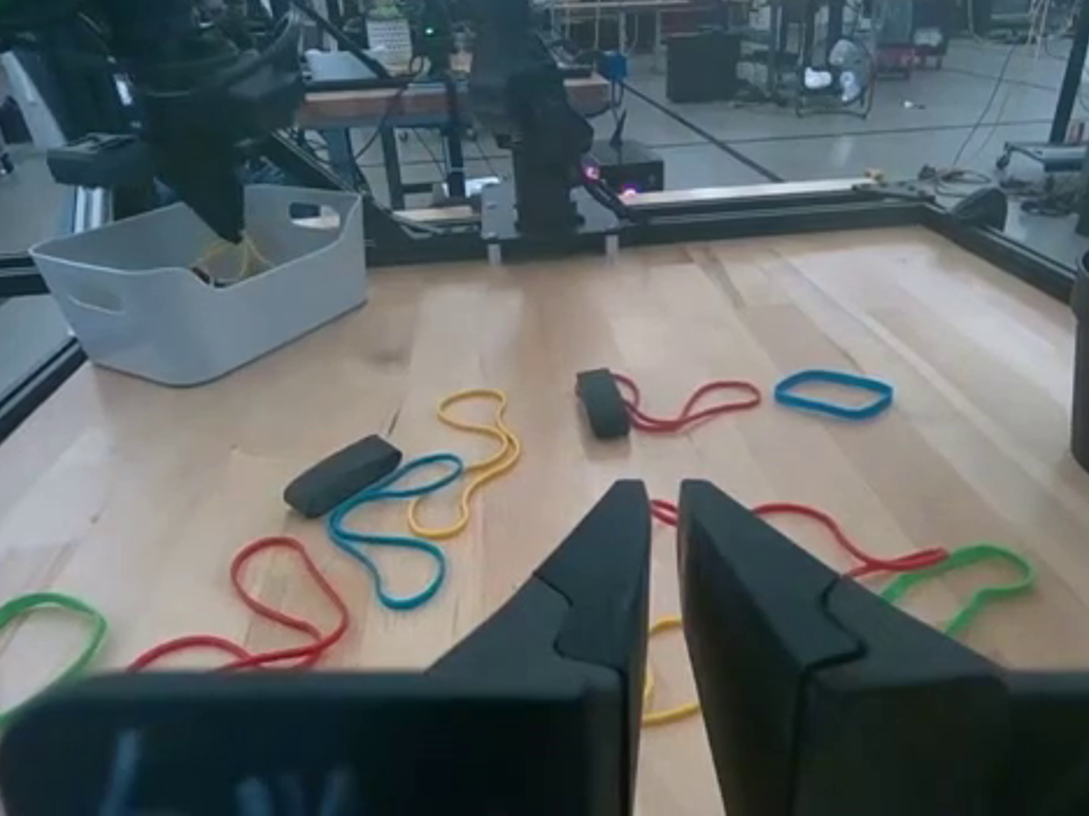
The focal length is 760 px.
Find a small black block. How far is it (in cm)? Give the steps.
Position in the image: (359, 463)
Opposite edges: (291, 507), (390, 445)
Span in pixels = √((390 - 291)² + (507 - 445)²) = 117 px
Real span ≈ 5.6 cm
Distance from the camera = focal length × real span / span in pixels = 760 × 5.6 / 117 = 36.4 cm
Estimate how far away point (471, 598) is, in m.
0.31
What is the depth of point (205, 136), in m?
0.48
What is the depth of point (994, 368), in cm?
47.3
